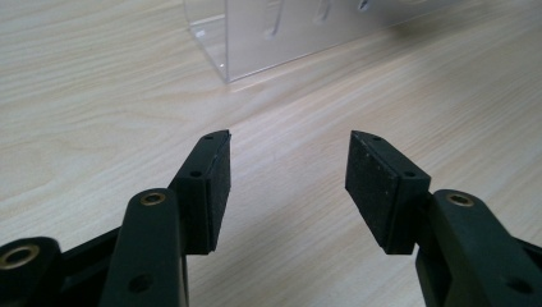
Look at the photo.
**Question:** please estimate depth for the spot at pixel (357, 288)
Answer in metres. Tell me briefly.
**Answer:** Close to 0.128 m.

**Question:** Determine whether the spot at pixel (12, 160) is located at a distance greater than 0.065 m from the camera. Answer yes or no.
**Answer:** Yes

**Question:** How far is the spot at pixel (226, 181) from the spot at pixel (506, 187)? Answer in metres. Tell me briefly.
**Answer:** Somewhere around 0.173 m.

**Question:** how far away is the spot at pixel (12, 160) from the spot at pixel (440, 279)
Answer in metres. Tell me briefly.
**Answer:** 0.187 m or so.

**Question:** From where the camera is, is the spot at pixel (226, 181) the more distant one compared to the spot at pixel (440, 279)? Answer yes or no.
**Answer:** Yes

**Question:** Less than 0.09 m from the camera: is that where the spot at pixel (175, 24) is? Answer yes or no.
**Answer:** No

